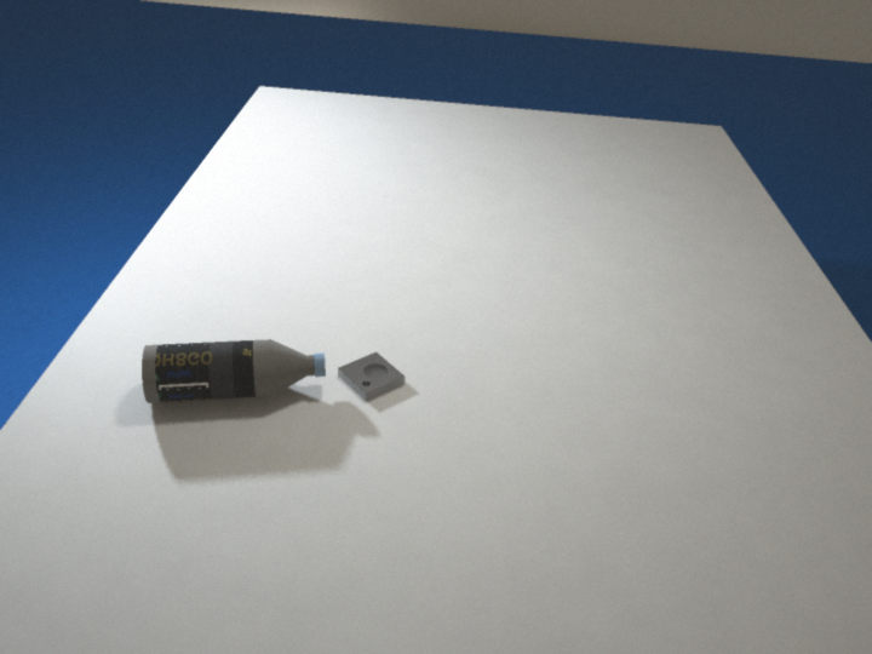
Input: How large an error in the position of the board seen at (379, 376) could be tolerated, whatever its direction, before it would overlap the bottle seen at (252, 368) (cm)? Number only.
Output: 2.3
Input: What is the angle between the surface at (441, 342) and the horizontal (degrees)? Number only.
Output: 0
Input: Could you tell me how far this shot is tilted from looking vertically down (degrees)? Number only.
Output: 55
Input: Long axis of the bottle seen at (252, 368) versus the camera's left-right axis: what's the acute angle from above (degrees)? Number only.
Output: 10
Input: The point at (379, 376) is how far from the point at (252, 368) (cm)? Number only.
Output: 16.7
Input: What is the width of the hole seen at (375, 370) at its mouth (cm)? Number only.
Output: 3.1
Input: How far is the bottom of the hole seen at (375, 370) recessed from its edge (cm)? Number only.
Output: 0.5
